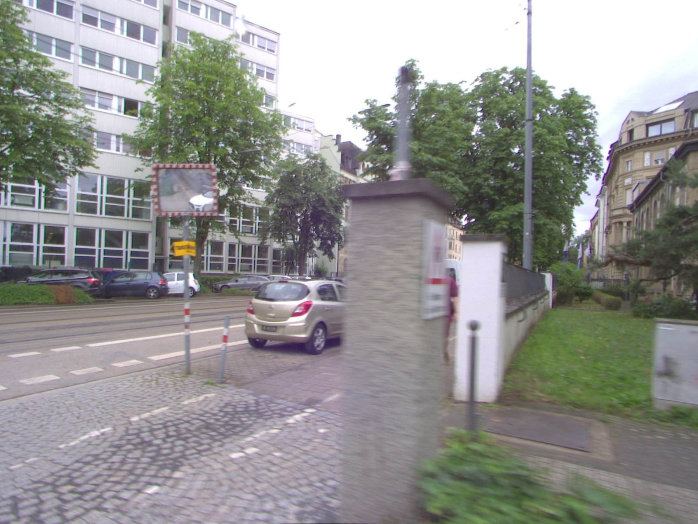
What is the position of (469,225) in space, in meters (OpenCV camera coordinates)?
(8.91, -2.62, 32.41)

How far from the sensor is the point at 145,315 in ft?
45.9

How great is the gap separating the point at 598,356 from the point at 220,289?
26.5 metres

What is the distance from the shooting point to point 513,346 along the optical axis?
22.7ft

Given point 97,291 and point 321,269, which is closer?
point 97,291

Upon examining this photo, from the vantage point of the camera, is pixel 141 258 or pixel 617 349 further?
pixel 141 258

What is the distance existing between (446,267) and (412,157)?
2.15 ft

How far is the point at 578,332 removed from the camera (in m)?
10.8

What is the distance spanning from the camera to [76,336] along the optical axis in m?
9.34

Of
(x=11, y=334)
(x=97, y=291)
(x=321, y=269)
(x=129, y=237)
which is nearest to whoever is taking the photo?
(x=11, y=334)

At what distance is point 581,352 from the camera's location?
798 centimetres

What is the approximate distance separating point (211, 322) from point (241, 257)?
30.2 meters

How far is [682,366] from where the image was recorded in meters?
4.72

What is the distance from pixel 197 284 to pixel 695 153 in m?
26.4

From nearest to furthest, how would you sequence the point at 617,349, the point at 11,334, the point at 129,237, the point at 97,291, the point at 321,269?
1. the point at 617,349
2. the point at 11,334
3. the point at 97,291
4. the point at 129,237
5. the point at 321,269

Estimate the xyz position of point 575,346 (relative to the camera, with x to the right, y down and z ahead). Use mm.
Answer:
(4479, 1610, 8746)

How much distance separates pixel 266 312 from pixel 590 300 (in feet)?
83.4

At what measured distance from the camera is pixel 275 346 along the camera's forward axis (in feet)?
31.2

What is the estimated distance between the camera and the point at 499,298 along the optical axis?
16.4 feet

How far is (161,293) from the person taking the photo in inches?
893

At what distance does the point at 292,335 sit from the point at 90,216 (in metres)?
27.8

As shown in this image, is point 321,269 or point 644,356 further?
point 321,269

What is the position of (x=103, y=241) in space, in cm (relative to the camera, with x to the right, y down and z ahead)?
(-1783, -144, 3017)
